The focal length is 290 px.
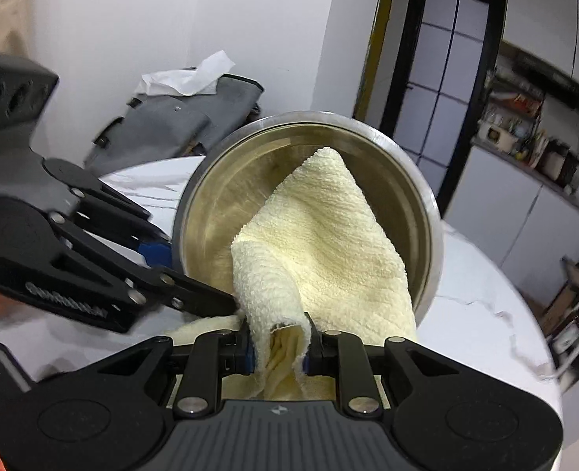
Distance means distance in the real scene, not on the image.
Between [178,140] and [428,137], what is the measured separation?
2.153 m

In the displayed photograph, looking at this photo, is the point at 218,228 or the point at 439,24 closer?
the point at 218,228

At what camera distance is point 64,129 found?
0.617m

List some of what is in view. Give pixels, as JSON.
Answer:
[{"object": "cloth", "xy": [322, 252]}]

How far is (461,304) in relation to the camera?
0.817 ft

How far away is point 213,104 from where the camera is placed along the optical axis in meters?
0.588

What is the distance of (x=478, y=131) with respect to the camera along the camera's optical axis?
1.481m

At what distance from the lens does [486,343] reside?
209mm

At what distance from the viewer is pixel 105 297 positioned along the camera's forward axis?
9.7cm

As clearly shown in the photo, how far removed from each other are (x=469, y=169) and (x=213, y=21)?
155.8 cm

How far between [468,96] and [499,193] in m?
0.906

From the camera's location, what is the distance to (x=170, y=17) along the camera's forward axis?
62.6 centimetres

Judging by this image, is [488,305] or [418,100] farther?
[418,100]

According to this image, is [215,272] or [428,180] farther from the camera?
[428,180]

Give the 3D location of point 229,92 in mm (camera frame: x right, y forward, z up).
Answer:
(-131, 591, 323)

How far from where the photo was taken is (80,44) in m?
0.514

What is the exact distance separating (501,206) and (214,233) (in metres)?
1.850

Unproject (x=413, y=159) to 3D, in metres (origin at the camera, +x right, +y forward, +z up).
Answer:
(1.051, 2.255, 0.654)
